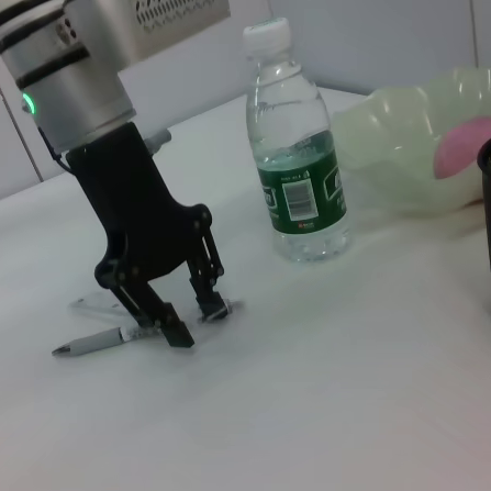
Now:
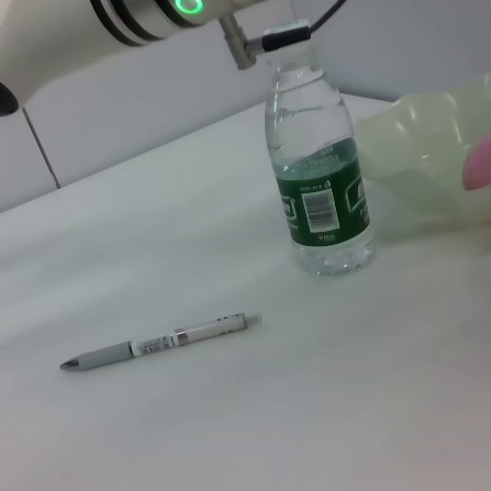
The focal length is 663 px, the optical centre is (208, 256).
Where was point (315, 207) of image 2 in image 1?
[295, 196]
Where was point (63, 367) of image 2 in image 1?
[54, 353]
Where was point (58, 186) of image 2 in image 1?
[41, 179]
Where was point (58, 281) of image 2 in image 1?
[46, 272]
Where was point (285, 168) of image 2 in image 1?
[265, 159]
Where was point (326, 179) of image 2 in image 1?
[305, 170]
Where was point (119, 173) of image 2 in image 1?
hidden
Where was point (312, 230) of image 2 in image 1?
[292, 218]
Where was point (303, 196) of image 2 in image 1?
[284, 185]
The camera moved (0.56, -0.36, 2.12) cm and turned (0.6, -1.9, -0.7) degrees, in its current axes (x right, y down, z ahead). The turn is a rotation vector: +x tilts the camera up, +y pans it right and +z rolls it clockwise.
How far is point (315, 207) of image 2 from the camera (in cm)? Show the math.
Match in image 1: (295, 196)
Lens distortion: small
Corrected for the turn = (295, 196) rotated by (-0.6, 1.9, 0.7) degrees = (318, 204)
Shift in x = 318 - 315 = 3 px, too small to triangulate
Estimated depth ~ 46.4 cm
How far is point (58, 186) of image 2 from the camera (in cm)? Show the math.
Match in image 1: (41, 179)
Lens distortion: small
Corrected for the turn = (41, 179) rotated by (-0.6, 1.9, 0.7) degrees = (65, 185)
Shift in x = 65 - 58 = 7 px, too small to triangulate
Estimated depth ~ 88.3 cm
